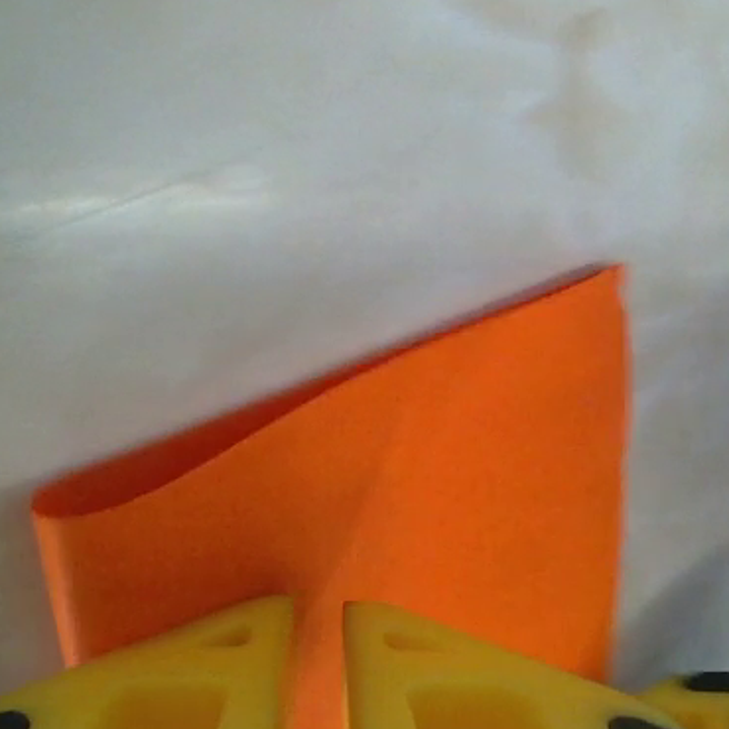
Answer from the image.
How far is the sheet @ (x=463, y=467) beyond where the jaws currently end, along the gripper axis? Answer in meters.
About 0.021 meters.

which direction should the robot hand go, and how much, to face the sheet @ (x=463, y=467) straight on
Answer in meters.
Right 0.020 meters, up 0.010 meters.

